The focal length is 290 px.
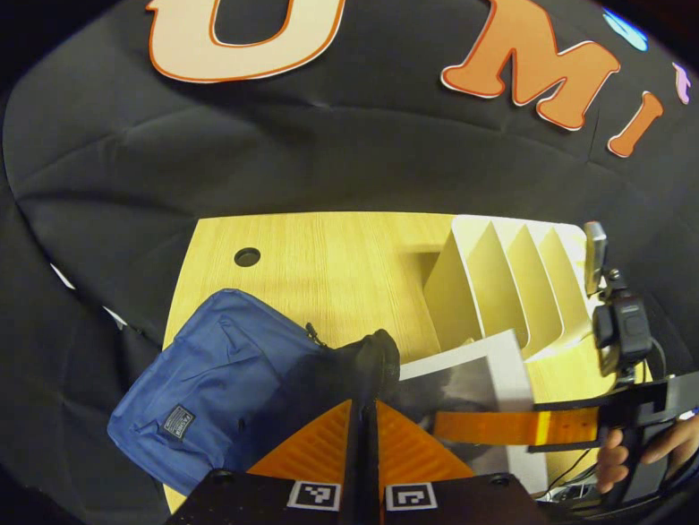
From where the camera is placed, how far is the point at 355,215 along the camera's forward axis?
728mm

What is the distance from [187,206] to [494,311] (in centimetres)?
70.7

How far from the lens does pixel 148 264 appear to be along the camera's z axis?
0.645 meters

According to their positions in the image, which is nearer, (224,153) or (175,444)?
(175,444)

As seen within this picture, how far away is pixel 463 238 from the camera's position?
0.497 meters

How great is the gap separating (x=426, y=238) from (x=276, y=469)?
67.6cm

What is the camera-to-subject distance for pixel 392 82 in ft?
1.239

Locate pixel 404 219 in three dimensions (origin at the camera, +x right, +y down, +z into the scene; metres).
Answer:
(0.144, -0.131, 0.734)

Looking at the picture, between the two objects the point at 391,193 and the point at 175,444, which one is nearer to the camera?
the point at 175,444

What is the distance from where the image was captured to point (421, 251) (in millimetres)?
662

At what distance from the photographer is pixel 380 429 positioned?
0.336 feet

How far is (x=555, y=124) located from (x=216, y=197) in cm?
77.4

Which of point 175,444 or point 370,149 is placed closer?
point 175,444

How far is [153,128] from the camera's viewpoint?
1.236ft

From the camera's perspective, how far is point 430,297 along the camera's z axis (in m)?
0.547

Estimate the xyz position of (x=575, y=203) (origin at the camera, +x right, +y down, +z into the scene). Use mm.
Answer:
(704, -235, 684)

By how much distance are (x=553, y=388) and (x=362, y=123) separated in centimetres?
70.7

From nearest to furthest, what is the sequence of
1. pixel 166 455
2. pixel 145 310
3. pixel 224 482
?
1. pixel 224 482
2. pixel 166 455
3. pixel 145 310

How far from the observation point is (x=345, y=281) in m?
0.585

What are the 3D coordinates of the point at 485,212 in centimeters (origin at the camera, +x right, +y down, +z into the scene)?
(37.8, -16.6, 73.2)

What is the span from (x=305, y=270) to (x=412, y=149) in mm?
356

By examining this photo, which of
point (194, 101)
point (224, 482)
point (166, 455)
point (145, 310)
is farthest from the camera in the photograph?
point (145, 310)

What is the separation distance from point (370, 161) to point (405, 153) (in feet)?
0.238
